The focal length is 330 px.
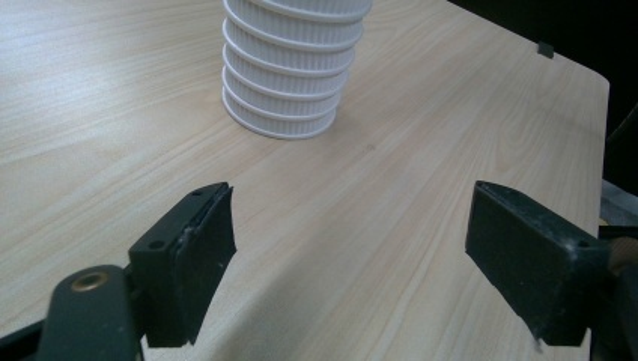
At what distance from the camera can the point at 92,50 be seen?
219 mm

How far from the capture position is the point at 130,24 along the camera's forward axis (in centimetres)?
25.1

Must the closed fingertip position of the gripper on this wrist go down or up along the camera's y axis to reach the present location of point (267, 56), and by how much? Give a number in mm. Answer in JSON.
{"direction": "up", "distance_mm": 69}

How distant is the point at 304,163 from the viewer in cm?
19.4

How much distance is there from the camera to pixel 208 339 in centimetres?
12.2

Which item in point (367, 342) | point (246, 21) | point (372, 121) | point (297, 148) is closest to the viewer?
point (367, 342)

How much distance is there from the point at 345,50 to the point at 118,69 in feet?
0.493

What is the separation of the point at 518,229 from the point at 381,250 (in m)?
0.094

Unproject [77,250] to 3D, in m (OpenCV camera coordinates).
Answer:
(-0.098, 0.029, 0.132)

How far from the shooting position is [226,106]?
0.681 ft

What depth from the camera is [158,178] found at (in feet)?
0.539

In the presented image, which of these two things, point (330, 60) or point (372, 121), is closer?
point (330, 60)

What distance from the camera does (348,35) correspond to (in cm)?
16.7

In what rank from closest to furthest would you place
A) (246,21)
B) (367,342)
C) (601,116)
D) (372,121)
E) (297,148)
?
1. (367,342)
2. (246,21)
3. (297,148)
4. (372,121)
5. (601,116)

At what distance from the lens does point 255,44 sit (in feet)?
0.534

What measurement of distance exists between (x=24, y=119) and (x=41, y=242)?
79 mm

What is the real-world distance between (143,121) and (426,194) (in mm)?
173

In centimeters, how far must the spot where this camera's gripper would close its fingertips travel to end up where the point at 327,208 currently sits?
6.4

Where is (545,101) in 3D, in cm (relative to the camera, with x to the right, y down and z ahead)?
(24.0, -8.2, 34.0)

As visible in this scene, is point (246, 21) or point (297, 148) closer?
point (246, 21)

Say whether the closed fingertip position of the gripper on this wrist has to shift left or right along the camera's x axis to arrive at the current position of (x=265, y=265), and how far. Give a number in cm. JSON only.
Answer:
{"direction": "left", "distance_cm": 3.4}

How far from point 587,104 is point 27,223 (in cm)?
49.5

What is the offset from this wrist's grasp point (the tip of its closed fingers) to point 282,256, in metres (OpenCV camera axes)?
(-0.027, 0.029, 0.039)

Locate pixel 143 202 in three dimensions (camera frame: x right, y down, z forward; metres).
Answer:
(-0.082, 0.011, 0.154)

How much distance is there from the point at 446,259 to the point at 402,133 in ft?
0.331

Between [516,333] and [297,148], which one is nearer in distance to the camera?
[516,333]

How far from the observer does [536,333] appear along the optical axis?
0.231ft
